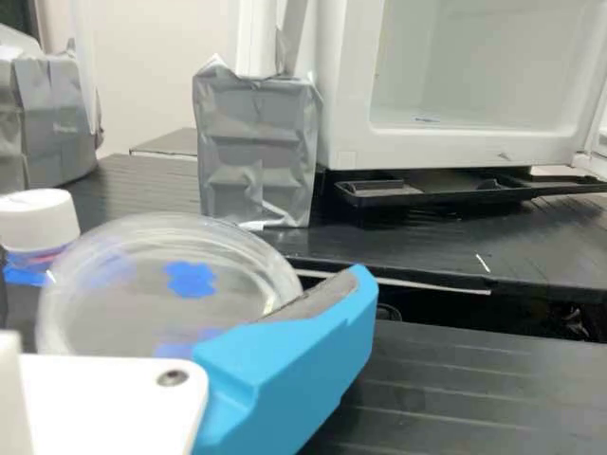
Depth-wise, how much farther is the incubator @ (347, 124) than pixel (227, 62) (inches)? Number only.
2.0
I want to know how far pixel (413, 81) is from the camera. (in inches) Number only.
26.0
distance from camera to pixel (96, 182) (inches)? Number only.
16.3
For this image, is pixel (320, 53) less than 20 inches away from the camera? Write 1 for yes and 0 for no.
1
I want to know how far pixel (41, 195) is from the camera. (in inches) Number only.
9.6
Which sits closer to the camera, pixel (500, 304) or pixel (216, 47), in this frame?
pixel (500, 304)
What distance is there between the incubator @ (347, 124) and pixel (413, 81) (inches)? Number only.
14.8
